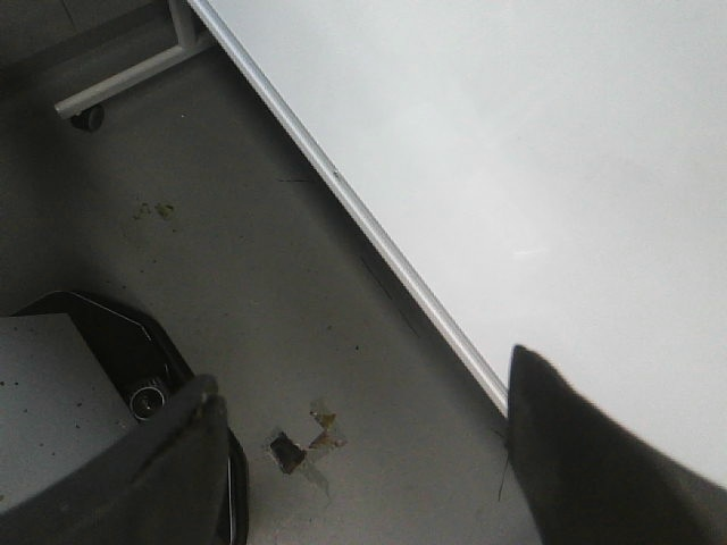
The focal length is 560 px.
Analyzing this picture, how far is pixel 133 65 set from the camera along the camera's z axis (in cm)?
117.2

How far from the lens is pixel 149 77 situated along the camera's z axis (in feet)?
3.908

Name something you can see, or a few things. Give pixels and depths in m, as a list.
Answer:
- grey floor [228, 274]: 1.099 m

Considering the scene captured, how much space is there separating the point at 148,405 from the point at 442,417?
0.533m

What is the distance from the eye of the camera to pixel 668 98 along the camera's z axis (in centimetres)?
29.8

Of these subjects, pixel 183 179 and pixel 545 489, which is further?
pixel 183 179

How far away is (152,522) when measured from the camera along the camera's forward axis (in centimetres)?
7.8

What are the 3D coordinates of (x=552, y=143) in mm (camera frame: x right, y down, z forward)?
(118, -71, 343)

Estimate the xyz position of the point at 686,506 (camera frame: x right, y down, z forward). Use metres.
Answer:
(0.038, 0.029, 0.065)

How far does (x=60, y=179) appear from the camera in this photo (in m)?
1.098

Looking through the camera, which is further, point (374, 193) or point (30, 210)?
point (30, 210)

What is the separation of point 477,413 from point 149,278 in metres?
0.679

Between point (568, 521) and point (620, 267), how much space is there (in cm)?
28.5

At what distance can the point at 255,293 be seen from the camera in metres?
1.095

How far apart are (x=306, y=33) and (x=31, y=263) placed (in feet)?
2.772

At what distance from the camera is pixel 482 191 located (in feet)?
1.257

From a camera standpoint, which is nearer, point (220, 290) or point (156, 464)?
point (156, 464)

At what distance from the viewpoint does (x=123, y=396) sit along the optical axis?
825 millimetres
